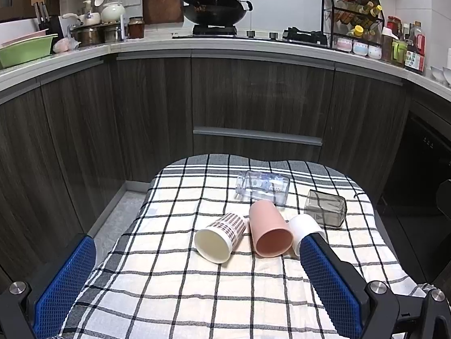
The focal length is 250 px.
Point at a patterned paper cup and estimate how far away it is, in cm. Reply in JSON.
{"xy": [221, 241], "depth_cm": 40.3}
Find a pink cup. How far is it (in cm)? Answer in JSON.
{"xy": [270, 229], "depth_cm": 40.4}
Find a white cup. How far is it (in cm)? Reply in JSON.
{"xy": [304, 228], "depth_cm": 41.5}
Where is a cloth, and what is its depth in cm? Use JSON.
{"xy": [201, 315], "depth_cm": 33.2}
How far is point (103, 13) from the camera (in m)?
1.245
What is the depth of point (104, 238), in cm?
109.0
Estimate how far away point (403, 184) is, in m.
0.823
